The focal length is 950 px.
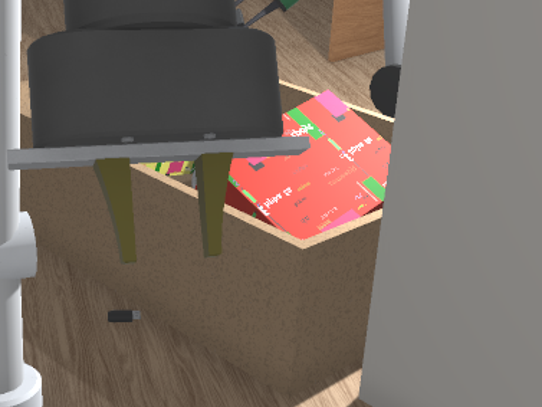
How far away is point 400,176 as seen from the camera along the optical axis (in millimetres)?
868

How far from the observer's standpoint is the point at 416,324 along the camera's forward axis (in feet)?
2.944

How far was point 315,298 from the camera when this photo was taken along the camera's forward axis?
943 mm

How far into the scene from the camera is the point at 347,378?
1.008m

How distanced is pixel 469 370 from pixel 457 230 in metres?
0.133

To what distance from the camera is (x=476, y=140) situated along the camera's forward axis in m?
0.800

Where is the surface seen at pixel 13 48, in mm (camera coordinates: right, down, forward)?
(-199, -120, 737)

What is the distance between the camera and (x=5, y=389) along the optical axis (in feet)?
2.897

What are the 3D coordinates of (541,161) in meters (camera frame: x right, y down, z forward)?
(0.219, -0.034, 0.762)

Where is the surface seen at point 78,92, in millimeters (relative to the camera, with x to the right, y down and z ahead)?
(-77, -44, 378)

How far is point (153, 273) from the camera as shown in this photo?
3.548ft

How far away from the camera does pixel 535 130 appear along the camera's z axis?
2.489ft

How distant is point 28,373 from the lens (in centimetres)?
91.7
